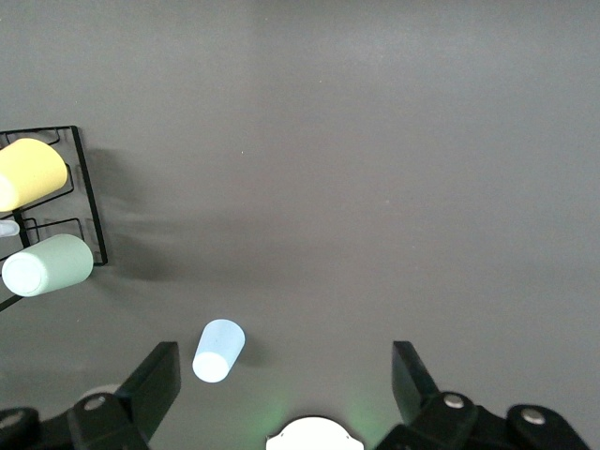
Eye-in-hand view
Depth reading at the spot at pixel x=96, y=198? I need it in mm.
576
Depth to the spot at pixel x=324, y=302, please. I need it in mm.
616
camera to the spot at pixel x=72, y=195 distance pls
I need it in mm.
577
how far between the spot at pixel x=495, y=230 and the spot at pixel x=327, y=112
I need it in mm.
318
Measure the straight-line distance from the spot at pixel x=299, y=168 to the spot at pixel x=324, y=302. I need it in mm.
231
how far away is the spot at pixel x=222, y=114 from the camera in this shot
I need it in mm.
528
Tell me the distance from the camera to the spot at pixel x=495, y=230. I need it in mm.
564
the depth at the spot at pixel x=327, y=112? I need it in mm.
521
